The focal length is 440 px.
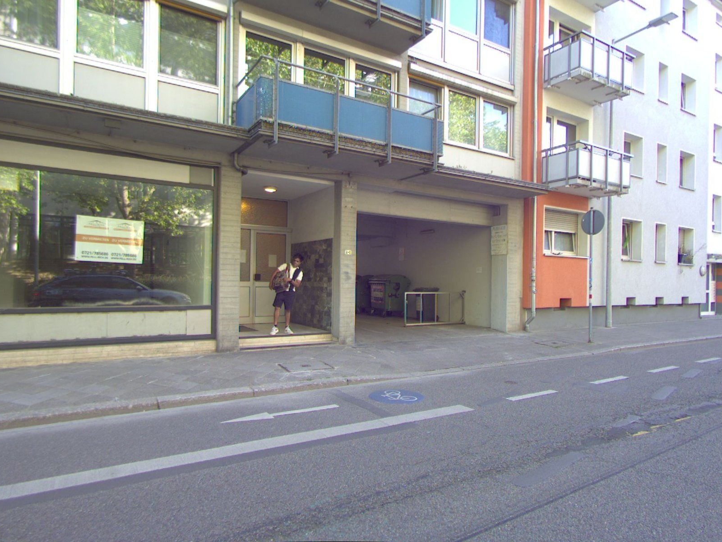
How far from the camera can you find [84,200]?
12.2 m

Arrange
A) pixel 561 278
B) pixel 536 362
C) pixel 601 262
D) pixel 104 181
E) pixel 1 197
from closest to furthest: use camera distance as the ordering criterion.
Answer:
pixel 104 181 → pixel 536 362 → pixel 1 197 → pixel 561 278 → pixel 601 262

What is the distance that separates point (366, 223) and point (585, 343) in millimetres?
8114

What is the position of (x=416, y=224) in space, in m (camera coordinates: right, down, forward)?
(1.91, -1.57, 15.63)

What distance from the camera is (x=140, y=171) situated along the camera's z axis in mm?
7383

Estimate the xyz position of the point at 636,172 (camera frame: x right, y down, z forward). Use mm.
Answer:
(9462, -3245, 15799)

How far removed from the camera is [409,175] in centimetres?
1010

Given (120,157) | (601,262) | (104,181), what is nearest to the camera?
(120,157)

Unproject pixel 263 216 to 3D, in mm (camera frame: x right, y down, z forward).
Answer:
(-2460, -1314, 11109)

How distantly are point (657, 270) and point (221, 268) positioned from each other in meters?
15.7

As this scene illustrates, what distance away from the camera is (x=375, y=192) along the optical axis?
34.9ft

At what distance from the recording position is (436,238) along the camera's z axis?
581 inches

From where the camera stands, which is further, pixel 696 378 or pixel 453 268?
pixel 453 268

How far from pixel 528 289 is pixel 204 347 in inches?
342

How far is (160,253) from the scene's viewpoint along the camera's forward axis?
13352 mm

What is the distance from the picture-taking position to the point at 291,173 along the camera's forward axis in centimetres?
907

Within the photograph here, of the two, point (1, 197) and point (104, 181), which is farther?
point (1, 197)

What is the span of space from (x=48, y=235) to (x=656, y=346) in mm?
21480

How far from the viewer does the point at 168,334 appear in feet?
25.0

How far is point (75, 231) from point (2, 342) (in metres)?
1.88

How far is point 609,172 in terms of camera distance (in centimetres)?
1274

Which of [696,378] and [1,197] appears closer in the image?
[696,378]

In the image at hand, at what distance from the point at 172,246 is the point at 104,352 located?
481 centimetres
